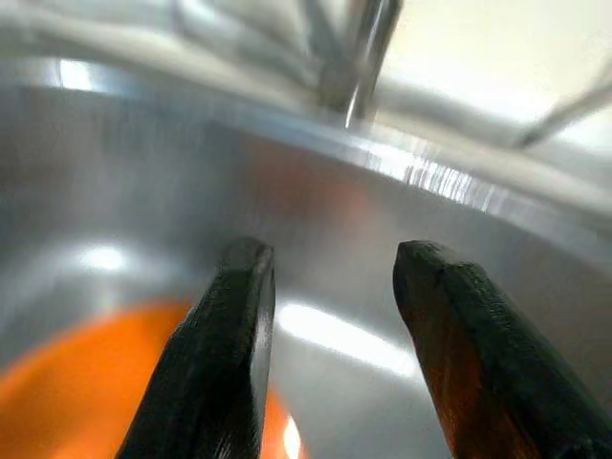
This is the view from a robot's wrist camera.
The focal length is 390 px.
In this picture, how far from the camera is point (307,43)? Report lengths in centimetres.
Answer: 31.6
Find the distance between point (153,283) and the camera. Report lengths in centimetres.
Answer: 32.0
So how far away from us is point (571,181) in this picture? Report lengths in centimetres.
Answer: 26.8
does point (478,179) sit closer to the lens than point (237,324) does
Answer: No
Quick one: depth of point (338,95)? Report lengths in centimetres.
Answer: 28.2
Give me the depth of point (447,54). Report lengths in centimetres.
Answer: 31.7
Calculate the distance from point (447,54) to point (237,324). Report lengths in centimetres.
Answer: 32.6
